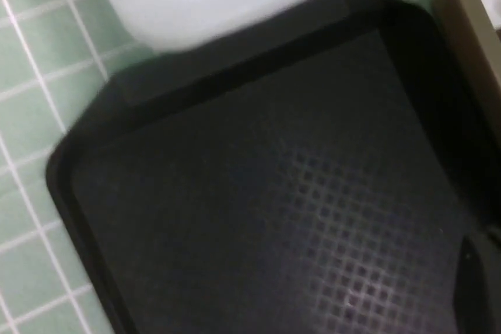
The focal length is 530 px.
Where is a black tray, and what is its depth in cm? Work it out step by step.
Pixel: (269, 211)
Edges: (90, 277), (486, 128)
Apparent size = √((486 - 90)² + (277 - 128)²) = 423 px
Actual size ≈ 30.8 cm
Depth = focal length × actual size / apparent size = 530 × 30.8 / 423 = 38.6 cm
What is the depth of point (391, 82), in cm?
41.3
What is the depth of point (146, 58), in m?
0.380
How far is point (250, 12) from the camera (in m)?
0.255
